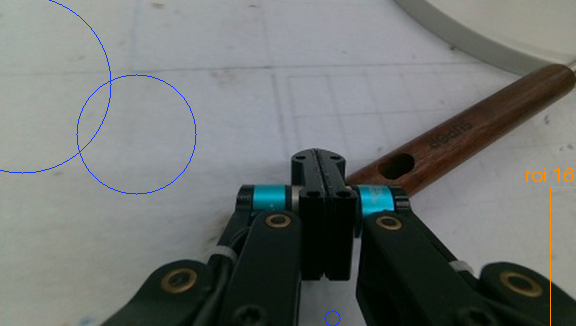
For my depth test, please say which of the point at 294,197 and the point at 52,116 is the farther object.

point at 52,116

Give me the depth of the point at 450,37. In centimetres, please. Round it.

17

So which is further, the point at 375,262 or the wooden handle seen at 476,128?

wooden handle seen at 476,128

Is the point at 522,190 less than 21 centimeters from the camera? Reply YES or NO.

YES.

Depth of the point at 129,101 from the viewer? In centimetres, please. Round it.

12

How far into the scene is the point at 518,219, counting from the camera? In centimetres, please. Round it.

12

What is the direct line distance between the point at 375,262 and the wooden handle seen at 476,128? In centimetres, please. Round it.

9

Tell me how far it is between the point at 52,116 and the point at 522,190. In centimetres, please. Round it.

20

